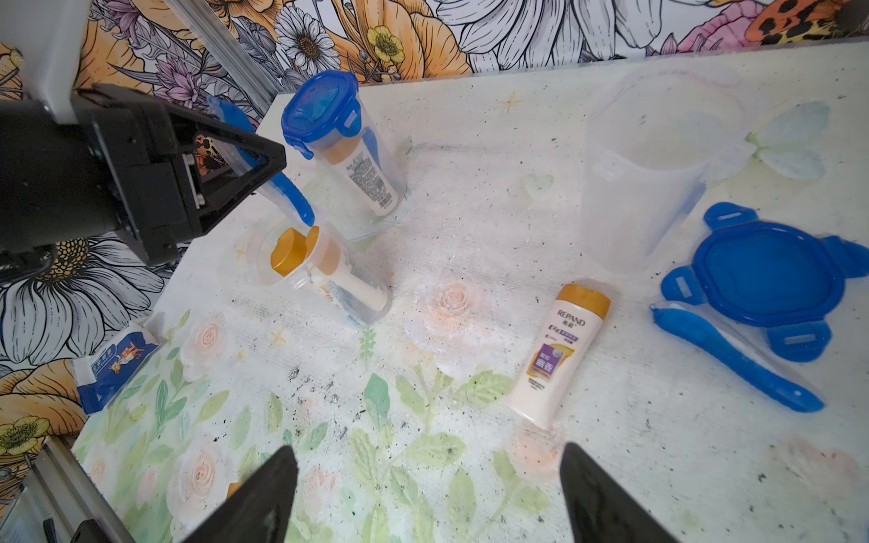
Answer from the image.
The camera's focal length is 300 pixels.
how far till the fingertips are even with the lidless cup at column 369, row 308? About 23.3 cm along the axis.
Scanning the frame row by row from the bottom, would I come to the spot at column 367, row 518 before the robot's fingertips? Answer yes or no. Yes.
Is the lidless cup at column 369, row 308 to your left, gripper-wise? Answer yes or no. yes
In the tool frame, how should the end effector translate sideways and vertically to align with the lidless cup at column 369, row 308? Shift 6.7 cm to the left and 8.9 cm down.
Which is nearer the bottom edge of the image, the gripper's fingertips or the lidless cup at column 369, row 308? The gripper's fingertips are closer to the bottom edge than the lidless cup at column 369, row 308.
